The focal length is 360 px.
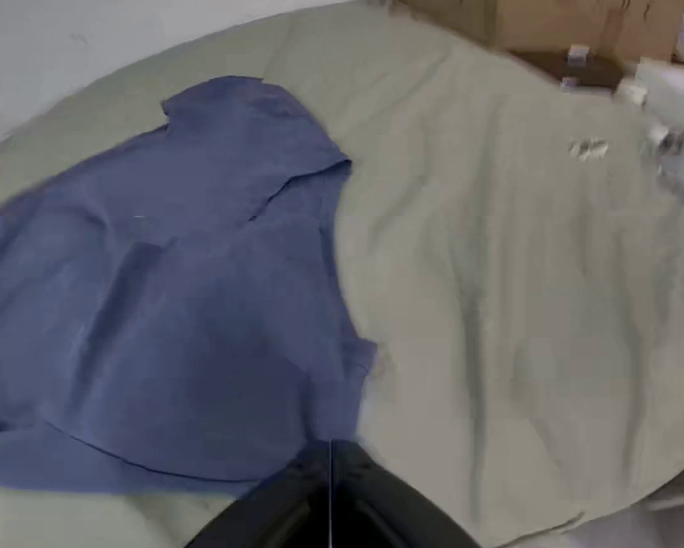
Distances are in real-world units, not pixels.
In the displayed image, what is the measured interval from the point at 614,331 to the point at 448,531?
0.679ft

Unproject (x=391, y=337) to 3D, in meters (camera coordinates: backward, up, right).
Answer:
(-0.211, -0.038, 0.030)

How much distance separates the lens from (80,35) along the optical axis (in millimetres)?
729

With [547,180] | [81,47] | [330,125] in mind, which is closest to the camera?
[547,180]

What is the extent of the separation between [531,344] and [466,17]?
633 mm

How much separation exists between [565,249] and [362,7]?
91.4cm

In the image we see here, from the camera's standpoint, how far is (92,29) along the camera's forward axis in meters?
0.733

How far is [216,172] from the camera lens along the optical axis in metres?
0.337

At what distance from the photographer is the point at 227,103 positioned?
434 mm

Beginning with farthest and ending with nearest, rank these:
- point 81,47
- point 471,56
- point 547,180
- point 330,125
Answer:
point 81,47 → point 471,56 → point 330,125 → point 547,180

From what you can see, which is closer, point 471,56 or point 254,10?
point 471,56

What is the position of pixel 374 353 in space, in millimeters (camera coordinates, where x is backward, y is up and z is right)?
(-206, -46, 19)

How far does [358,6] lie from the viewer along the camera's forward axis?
2.727 feet

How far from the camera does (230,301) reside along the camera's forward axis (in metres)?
0.228

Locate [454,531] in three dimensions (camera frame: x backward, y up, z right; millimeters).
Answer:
(-59, -53, 24)

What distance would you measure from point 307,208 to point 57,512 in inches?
11.77

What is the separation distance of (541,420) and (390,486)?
0.450 feet

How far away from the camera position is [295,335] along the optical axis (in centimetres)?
21.3

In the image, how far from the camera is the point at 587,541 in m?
0.122

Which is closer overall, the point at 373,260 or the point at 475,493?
the point at 475,493

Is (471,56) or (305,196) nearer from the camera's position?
(305,196)

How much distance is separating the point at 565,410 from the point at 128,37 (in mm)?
1258

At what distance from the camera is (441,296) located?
22.5cm
